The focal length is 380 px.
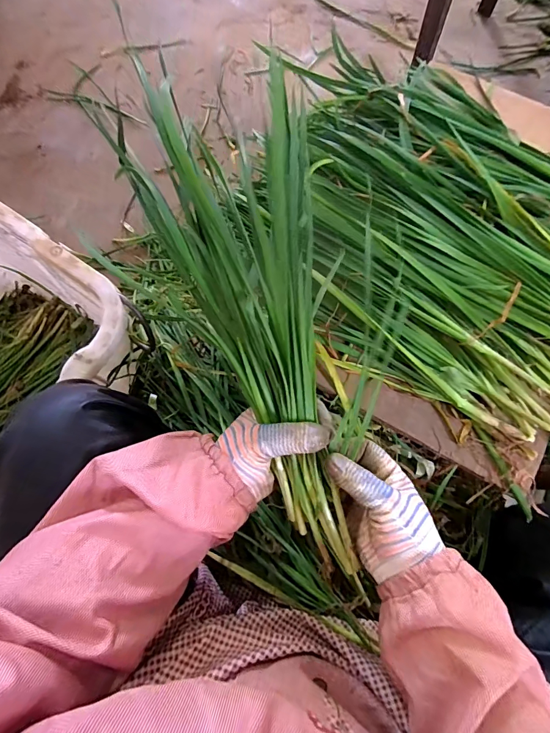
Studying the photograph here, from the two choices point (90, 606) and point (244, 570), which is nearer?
point (90, 606)

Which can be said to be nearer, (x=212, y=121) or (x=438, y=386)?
(x=438, y=386)

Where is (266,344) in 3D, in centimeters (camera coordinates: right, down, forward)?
(-0.7, -1.8, 30.0)

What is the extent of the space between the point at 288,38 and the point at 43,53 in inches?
29.74

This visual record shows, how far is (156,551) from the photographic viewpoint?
291 millimetres

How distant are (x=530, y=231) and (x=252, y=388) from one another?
34.9 centimetres

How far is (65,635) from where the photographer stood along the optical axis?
244 mm

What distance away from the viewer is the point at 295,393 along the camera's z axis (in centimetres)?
30.5

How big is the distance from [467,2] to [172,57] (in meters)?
0.91

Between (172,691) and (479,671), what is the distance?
7.41 inches

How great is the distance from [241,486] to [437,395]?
23.1 centimetres

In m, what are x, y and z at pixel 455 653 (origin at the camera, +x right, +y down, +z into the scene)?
(0.117, 0.186, 0.243)

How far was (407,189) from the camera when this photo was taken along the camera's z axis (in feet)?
1.39

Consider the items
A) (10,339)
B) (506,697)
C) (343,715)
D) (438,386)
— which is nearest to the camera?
(506,697)

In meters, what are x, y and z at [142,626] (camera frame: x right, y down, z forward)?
(-0.097, 0.190, 0.274)

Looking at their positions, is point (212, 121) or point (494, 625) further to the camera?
point (212, 121)

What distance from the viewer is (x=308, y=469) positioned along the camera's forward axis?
31.6cm

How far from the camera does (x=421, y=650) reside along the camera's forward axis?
257 millimetres

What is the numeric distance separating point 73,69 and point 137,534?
139.8cm

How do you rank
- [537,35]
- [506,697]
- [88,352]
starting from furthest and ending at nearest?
[537,35] > [88,352] > [506,697]

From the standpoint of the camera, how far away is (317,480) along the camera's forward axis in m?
0.32

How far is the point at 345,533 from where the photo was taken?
31.8 centimetres

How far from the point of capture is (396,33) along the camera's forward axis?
43.98 inches
